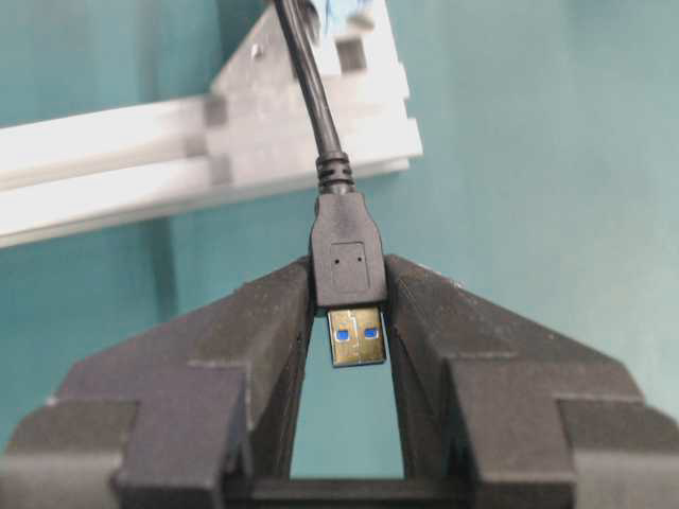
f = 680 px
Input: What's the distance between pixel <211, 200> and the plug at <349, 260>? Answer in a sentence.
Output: The direct distance between pixel <211, 200> and the plug at <349, 260> works out to 3.9 inches.
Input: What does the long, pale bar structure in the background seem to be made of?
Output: It seems to be made of metal, possibly aluminum.
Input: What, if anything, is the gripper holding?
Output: A black USB plug
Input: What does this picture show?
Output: Two dark gripper fingers close around a cable connector above a teal surface, with a pale, silvery bar structure in the background.
